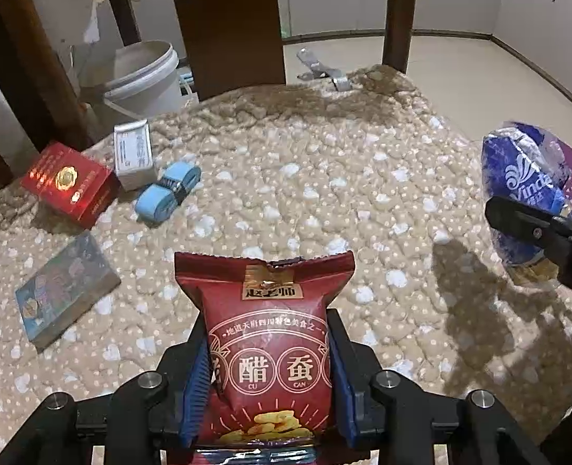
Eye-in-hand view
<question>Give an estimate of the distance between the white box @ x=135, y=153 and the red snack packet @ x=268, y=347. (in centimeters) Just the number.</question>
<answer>22.7</answer>
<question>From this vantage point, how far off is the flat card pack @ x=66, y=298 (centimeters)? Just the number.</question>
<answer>18.3</answer>
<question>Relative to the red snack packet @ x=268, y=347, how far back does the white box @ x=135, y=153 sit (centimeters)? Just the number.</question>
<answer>16.2</answer>
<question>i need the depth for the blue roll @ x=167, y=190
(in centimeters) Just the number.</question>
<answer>24.9</answer>
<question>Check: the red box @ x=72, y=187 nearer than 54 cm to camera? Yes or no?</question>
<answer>Yes</answer>
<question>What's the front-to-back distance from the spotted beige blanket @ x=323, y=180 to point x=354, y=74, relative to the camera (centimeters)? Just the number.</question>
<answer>9.1</answer>
